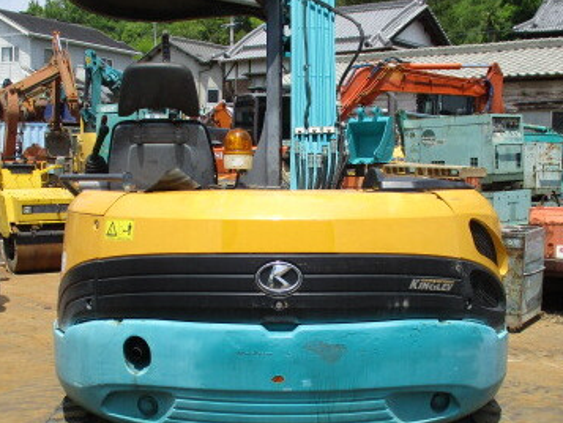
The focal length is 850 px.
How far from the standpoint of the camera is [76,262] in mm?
3245

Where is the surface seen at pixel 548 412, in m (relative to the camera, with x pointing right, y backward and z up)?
(1.78, -5.63, -1.34)

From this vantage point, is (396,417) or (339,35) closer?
(396,417)

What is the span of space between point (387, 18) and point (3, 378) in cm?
3480

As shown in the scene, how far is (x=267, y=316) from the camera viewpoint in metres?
2.87

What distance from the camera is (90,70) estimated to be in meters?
16.4

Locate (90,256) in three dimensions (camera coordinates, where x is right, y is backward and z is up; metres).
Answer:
(-0.71, -3.15, -0.17)

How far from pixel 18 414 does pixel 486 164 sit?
876cm

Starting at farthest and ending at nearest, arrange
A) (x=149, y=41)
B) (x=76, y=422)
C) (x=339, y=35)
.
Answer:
(x=149, y=41) → (x=339, y=35) → (x=76, y=422)

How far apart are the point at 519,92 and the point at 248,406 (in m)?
25.5

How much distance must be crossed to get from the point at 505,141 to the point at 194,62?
26705 millimetres

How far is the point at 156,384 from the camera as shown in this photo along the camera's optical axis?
2.93 m

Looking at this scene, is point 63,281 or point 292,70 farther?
point 292,70

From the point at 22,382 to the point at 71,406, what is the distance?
8.88 feet

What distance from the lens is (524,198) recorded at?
11.8m

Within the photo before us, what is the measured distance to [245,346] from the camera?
9.31 feet

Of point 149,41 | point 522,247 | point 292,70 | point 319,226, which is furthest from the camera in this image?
point 149,41

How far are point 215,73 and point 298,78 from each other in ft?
113

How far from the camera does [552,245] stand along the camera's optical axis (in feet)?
29.2

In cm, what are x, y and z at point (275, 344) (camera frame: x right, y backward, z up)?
(-2, -284, -45)

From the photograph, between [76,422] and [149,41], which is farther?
[149,41]

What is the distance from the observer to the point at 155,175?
472 cm

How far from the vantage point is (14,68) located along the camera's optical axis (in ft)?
160
